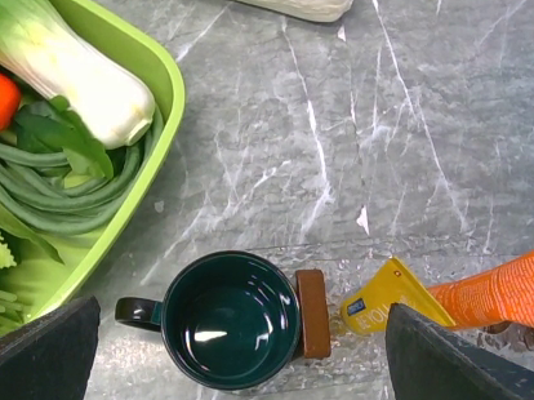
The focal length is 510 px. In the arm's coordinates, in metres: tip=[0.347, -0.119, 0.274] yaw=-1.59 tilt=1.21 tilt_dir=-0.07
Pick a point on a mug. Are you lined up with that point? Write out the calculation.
Mug: pixel (230, 320)
Spot straight below the gripper: (214, 374)
Error right in the image ≈ 0.012 m
Error up in the image ≈ 0.045 m
Image right, in the arm's axes = (cos(yaw), sin(yaw)) = (cos(-1.59), sin(-1.59)) = (-0.019, -1.000)
Image up, in the arm's axes = (-sin(yaw), cos(yaw)) = (1.000, -0.019)
Move = error right · image right + error up · image up = 0.012 · (-0.019, -1.000) + 0.045 · (1.000, -0.019) = (0.045, -0.013) m
Goal = tip + move = (0.347, -0.119) + (0.045, -0.013) = (0.392, -0.132) m
Length of the move = √(0.045² + (-0.013)²) = 0.047 m
Lined up (within 0.02 m)? 0.047 ≥ 0.02, so no
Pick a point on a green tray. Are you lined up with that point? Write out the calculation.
Green tray: pixel (164, 94)
Spot straight below the gripper: (214, 374)
Error right in the image ≈ -0.048 m
Error up in the image ≈ 0.210 m
Image right, in the arm's axes = (cos(yaw), sin(yaw)) = (cos(-1.59), sin(-1.59)) = (-0.019, -1.000)
Image up, in the arm's axes = (-sin(yaw), cos(yaw)) = (1.000, -0.019)
Move = error right · image right + error up · image up = -0.048 · (-0.019, -1.000) + 0.210 · (1.000, -0.019) = (0.211, 0.044) m
Goal = tip + move = (0.347, -0.119) + (0.211, 0.044) = (0.558, -0.075) m
Length of the move = √(0.211² + 0.044²) = 0.216 m
Lined up (within 0.02 m)? 0.216 ≥ 0.02, so no
